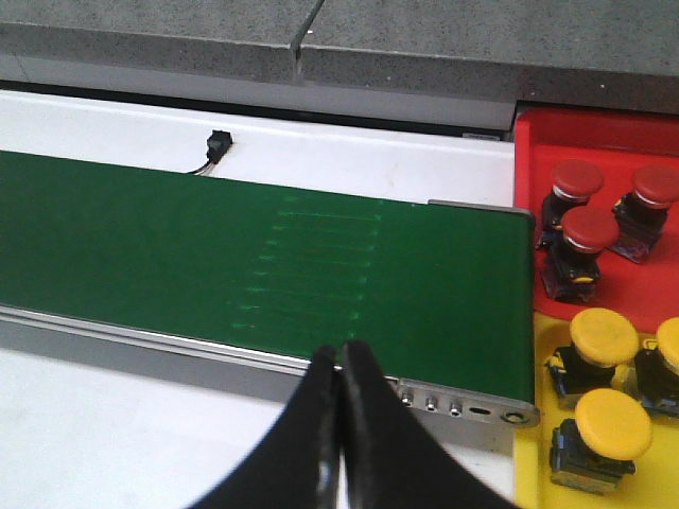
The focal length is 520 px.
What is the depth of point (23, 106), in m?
0.646
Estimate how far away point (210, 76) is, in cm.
58.6
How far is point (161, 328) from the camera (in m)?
0.343
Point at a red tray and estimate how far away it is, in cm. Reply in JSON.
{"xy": [619, 142], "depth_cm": 52.0}
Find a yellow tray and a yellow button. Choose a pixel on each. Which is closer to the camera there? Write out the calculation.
Yellow tray: at (651, 488), depth ≈ 32.4 cm
Yellow button: at (613, 424), depth ≈ 27.7 cm
Depths: 27.7 < 32.4
Answer: yellow button
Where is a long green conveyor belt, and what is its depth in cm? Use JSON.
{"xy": [277, 269], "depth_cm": 37.0}
